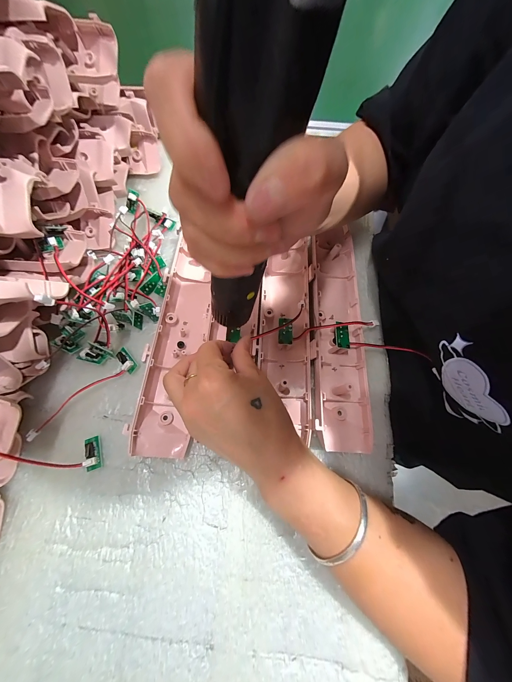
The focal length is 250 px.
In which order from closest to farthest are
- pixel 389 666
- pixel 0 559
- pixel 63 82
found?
pixel 389 666 → pixel 0 559 → pixel 63 82

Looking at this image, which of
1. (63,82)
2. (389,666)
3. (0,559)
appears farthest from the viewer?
(63,82)

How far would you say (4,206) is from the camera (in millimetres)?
197

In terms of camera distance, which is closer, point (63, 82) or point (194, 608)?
point (194, 608)

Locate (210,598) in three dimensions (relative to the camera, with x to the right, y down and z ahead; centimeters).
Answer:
(-3.6, 20.6, 19.8)

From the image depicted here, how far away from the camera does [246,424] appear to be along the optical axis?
0.547 feet

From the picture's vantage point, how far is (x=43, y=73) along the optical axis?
24.5 cm

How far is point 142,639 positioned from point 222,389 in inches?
8.18

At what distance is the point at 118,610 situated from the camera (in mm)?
195

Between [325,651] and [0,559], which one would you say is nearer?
[325,651]

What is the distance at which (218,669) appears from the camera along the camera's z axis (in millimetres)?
181

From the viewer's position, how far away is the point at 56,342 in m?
0.270

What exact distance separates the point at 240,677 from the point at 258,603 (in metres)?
0.043

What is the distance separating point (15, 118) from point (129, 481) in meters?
0.342

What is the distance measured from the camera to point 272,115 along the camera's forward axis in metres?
0.088

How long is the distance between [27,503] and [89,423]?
79mm

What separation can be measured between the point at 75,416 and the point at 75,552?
11.4 cm

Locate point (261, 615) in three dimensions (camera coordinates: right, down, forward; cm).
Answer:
(0.5, 21.4, 19.3)

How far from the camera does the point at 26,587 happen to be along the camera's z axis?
20.0 centimetres

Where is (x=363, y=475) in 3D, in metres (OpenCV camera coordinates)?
(0.099, 0.124, 0.227)

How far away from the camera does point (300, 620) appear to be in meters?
0.191

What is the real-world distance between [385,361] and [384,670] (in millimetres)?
239

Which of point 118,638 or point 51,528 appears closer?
point 118,638
